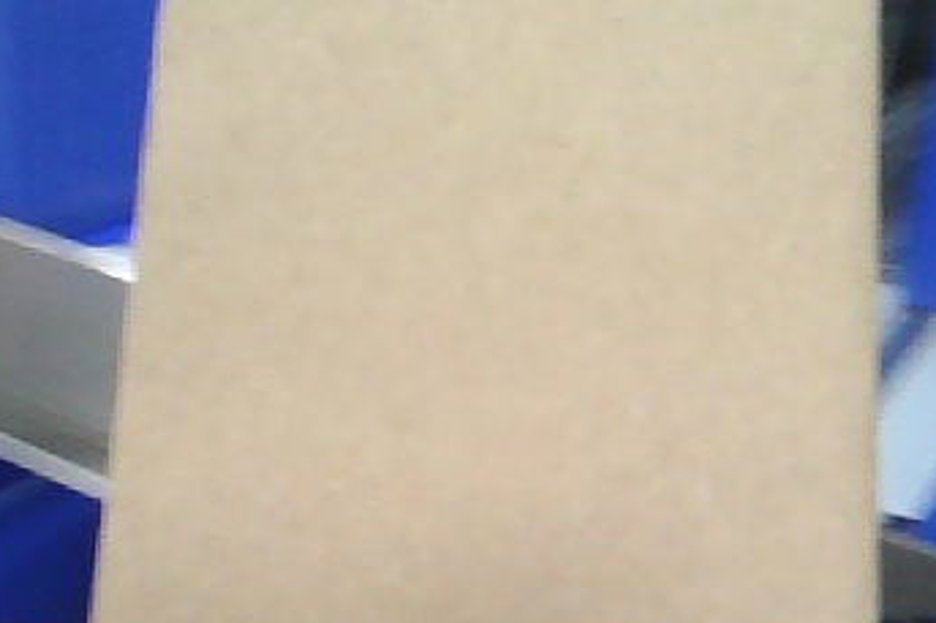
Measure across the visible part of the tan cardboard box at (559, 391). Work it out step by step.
Physical size: about 4.8 cm
Endpoints: (118, 391), (872, 391)
Apparent size = 872 - 118 = 754 px
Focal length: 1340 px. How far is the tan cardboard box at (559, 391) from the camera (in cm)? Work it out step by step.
Distance from the camera = focal length * physical size / apparent size = 1340 * 4.8 / 754 = 8.5 cm
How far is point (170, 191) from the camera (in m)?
0.082
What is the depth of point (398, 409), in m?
0.080
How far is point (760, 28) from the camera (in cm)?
8.7
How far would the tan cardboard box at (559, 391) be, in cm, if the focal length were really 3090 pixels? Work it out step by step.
Distance from the camera = focal length * physical size / apparent size = 3090 * 4.8 / 754 = 19.7 cm
